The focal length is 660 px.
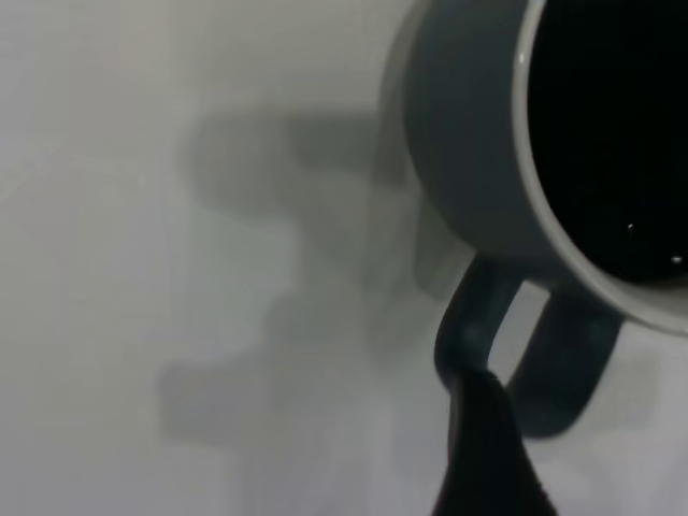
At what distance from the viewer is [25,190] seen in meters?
0.202

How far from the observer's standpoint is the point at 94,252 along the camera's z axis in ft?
0.679

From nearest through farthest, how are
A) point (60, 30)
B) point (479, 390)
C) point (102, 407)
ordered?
point (479, 390) → point (60, 30) → point (102, 407)

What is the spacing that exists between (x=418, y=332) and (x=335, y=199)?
0.169 ft

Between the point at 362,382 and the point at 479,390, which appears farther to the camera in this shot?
the point at 362,382

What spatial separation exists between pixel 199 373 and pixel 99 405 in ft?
0.112

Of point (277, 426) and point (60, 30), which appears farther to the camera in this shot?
point (277, 426)

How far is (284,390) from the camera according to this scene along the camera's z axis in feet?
0.713

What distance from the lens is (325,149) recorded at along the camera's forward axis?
7.98 inches

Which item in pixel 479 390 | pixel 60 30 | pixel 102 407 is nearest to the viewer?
pixel 479 390

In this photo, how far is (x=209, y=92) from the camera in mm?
198

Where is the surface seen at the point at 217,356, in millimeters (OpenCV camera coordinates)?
(-43, 29, 214)

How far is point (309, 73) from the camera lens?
19.8 centimetres

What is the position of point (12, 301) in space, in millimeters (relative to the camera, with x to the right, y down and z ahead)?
(-107, 11, 209)

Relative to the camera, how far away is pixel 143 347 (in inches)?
8.38

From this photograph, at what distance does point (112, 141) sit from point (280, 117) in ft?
0.168

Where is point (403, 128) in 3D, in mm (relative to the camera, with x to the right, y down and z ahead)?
(16, -42, 200)

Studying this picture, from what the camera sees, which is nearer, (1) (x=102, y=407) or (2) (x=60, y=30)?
(2) (x=60, y=30)

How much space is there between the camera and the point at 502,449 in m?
0.094

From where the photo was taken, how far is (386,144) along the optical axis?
20.3 cm

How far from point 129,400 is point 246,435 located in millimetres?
40

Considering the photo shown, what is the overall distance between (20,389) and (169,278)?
6.1 centimetres

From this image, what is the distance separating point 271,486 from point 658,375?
0.135 meters
